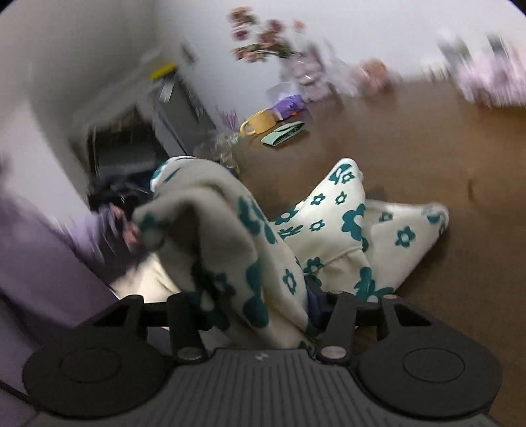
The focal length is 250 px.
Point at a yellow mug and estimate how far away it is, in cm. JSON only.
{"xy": [262, 120], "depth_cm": 93.8}
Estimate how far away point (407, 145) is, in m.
0.295
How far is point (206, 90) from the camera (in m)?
2.564
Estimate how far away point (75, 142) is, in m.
3.141
